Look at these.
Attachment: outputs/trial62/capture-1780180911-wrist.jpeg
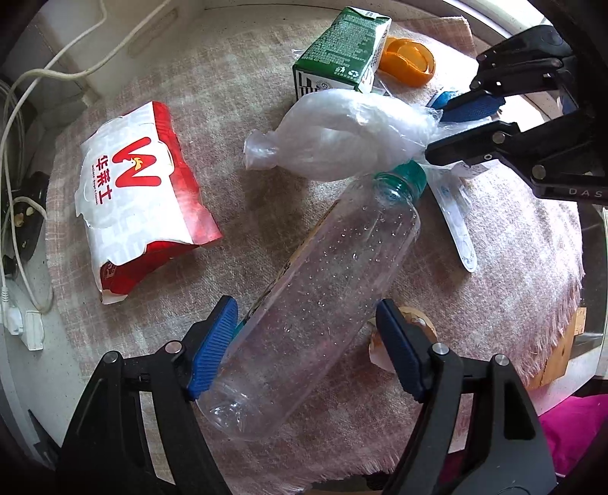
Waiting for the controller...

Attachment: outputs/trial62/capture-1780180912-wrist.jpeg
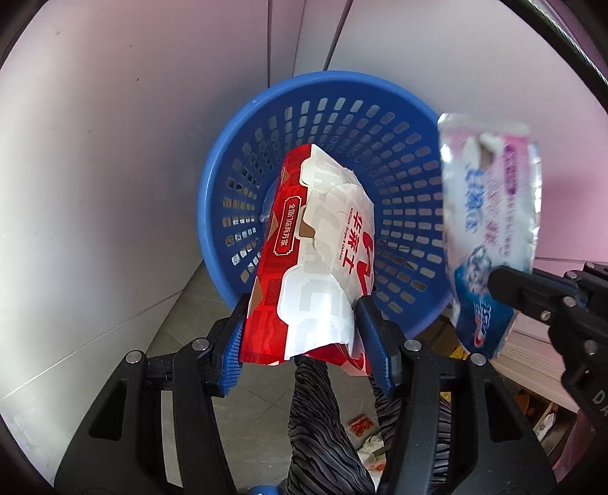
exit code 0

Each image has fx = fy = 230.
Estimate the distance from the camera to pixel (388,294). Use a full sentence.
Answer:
The distance between the lens and pixel (388,294) is 259 mm.
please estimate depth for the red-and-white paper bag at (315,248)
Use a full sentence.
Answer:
The red-and-white paper bag at (315,248) lies at roughly 86 mm from the camera.
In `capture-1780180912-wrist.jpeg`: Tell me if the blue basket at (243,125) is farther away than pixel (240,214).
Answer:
nope
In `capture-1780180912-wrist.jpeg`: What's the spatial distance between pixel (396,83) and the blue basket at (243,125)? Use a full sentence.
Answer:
The vector from pixel (396,83) to the blue basket at (243,125) has a length of 159 mm.
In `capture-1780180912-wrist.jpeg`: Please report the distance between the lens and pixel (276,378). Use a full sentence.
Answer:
Looking through the camera, pixel (276,378) is about 674 mm away.
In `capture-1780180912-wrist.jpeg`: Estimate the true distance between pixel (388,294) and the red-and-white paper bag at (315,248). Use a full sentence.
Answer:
distance from pixel (388,294) to the red-and-white paper bag at (315,248) is roughly 205 mm
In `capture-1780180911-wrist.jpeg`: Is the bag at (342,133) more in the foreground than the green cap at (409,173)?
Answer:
yep
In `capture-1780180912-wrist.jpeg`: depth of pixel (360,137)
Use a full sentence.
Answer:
Measured from the camera, pixel (360,137) is 264 mm away.
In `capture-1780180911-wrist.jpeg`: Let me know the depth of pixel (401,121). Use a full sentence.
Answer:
Judging by eye, pixel (401,121) is 101 mm from the camera.
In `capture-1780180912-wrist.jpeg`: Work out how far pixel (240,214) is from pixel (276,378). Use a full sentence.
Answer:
From pixel (240,214) to pixel (276,378) it is 644 mm.
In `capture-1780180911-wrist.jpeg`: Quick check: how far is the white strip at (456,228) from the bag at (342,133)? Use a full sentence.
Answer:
The distance separating the white strip at (456,228) and the bag at (342,133) is roughly 111 mm.
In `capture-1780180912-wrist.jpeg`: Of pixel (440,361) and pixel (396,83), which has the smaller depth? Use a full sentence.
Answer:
Of the two, pixel (440,361) and pixel (396,83), the one nearest the camera is pixel (440,361).
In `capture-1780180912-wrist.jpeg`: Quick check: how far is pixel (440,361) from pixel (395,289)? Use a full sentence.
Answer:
In the real scene, pixel (440,361) and pixel (395,289) are separated by 207 mm, point to point.
